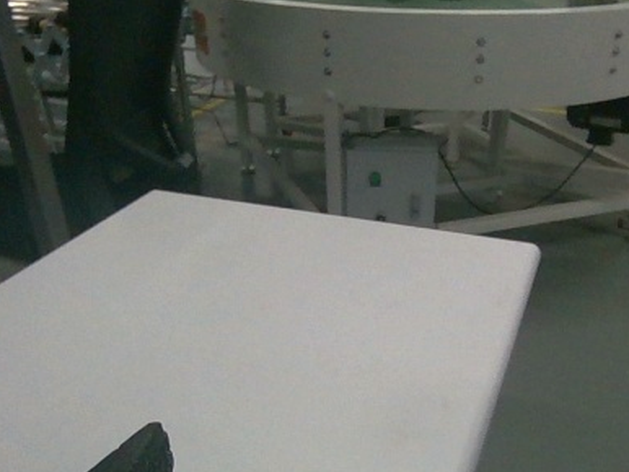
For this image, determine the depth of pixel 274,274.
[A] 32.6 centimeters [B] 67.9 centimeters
B

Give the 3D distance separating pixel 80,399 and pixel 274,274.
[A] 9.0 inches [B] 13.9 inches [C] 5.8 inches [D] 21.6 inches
A

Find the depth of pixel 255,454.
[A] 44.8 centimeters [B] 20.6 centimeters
A

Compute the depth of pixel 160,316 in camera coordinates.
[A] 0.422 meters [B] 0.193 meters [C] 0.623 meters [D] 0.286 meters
C

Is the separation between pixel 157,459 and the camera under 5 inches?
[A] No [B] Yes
B

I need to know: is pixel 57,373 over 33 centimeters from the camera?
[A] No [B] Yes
B

